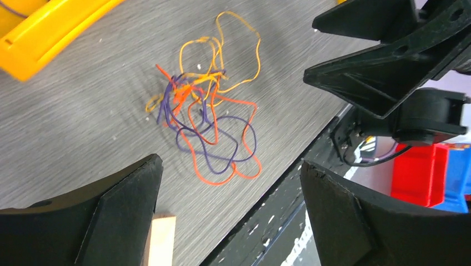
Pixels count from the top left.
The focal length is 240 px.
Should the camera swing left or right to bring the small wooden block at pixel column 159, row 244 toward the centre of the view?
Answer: Left
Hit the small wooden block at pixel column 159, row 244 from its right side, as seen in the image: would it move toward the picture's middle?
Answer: No
